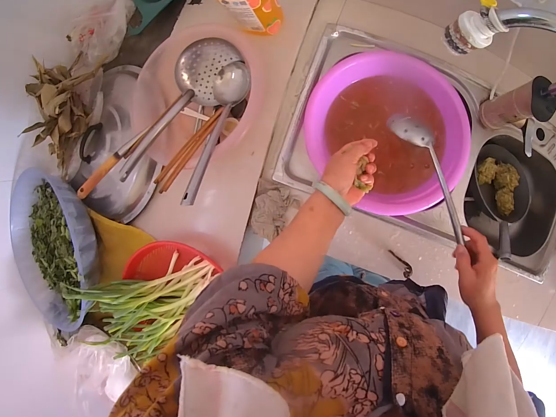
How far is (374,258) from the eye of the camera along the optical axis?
1.786 feet

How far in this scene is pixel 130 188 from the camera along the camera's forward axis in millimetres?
632

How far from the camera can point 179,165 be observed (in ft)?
1.58

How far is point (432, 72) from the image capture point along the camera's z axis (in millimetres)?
471

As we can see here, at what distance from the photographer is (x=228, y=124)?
22.12 inches

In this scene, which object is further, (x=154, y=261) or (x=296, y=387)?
(x=154, y=261)

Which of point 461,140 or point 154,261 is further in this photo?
point 154,261

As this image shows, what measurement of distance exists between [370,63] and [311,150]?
0.794 ft

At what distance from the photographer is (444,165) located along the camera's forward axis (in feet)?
1.64

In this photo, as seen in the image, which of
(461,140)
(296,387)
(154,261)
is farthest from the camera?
(154,261)

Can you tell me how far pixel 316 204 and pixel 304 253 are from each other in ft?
0.25

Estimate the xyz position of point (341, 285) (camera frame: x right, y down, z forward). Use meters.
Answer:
(0.093, 0.114, 0.391)

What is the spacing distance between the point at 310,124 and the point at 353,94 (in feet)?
0.43

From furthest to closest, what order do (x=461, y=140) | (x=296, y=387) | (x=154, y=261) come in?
(x=154, y=261), (x=461, y=140), (x=296, y=387)

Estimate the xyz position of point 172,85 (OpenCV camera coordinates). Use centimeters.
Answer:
(-24.6, -28.0, 55.8)

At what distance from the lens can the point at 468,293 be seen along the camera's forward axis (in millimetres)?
327

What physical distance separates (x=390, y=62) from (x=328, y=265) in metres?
0.55

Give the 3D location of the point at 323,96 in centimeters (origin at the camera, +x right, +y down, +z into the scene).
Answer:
(9.2, -23.2, 53.7)

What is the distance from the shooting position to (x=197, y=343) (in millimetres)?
227

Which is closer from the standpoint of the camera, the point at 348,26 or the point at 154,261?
the point at 348,26

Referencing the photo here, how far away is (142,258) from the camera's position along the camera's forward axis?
0.63m

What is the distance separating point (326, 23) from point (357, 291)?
1.771 feet

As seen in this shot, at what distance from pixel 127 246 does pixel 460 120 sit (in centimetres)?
83.6
